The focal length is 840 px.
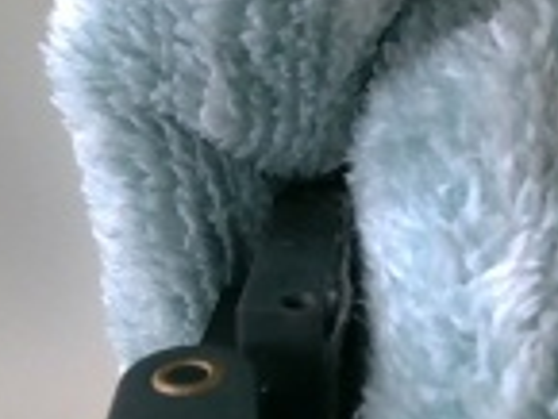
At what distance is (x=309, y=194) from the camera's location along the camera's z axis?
91 millimetres

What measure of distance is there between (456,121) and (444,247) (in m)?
0.012

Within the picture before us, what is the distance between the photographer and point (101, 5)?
3.08 inches

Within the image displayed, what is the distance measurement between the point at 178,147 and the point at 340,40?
20mm

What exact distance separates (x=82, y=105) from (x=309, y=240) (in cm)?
2.6

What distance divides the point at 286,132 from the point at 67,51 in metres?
0.022

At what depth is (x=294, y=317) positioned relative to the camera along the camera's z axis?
0.074 meters

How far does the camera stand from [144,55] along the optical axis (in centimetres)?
8.1

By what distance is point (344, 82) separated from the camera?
0.082m

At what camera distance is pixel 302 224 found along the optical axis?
0.285 feet

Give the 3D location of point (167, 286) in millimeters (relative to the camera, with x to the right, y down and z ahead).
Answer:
(-12, 8, 92)

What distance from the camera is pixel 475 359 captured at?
2.58 inches

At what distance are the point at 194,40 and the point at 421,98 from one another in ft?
0.071

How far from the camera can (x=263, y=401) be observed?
7.2cm

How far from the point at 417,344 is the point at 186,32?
1.39 inches

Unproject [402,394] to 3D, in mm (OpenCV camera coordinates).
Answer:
(10, 15, 68)

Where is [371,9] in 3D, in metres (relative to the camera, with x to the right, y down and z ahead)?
(0.009, -0.019, 0.077)

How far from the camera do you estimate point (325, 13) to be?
7.6 centimetres
